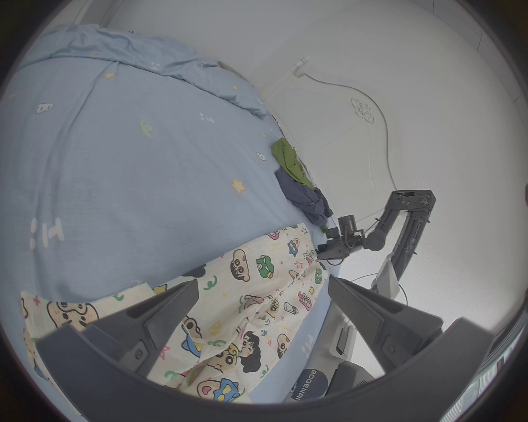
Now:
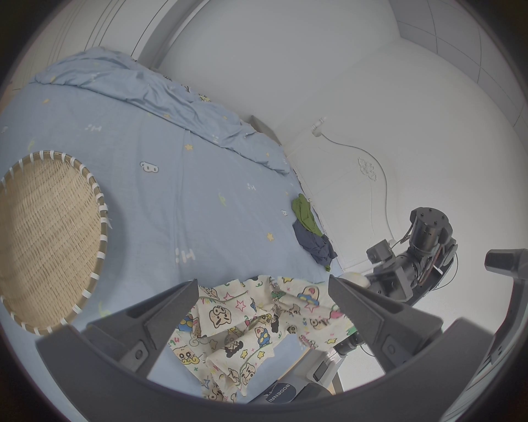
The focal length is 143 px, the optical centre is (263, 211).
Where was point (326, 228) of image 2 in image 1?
[317, 183]
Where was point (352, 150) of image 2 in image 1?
[344, 90]
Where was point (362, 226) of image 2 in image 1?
[360, 177]
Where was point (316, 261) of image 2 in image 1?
[311, 220]
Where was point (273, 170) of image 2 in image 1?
[244, 109]
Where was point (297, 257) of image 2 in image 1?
[285, 217]
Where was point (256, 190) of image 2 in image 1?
[214, 123]
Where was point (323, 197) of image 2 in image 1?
[311, 145]
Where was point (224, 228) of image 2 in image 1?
[137, 171]
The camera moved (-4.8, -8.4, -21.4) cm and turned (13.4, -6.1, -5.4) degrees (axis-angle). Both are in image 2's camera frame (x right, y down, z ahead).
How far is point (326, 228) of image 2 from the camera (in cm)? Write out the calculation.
Same point in image 1: (317, 183)
Lens distortion: small
Without the rotation = (317, 183) rotated by (-13.4, 6.1, 5.4) degrees = (335, 222)
Parallax in x = 335 − 326 = 9 px, too small to triangulate
Depth ≈ 112.6 cm
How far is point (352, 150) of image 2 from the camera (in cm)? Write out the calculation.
Same point in image 1: (344, 90)
Lens distortion: too large to triangulate
Depth ≈ 103.5 cm
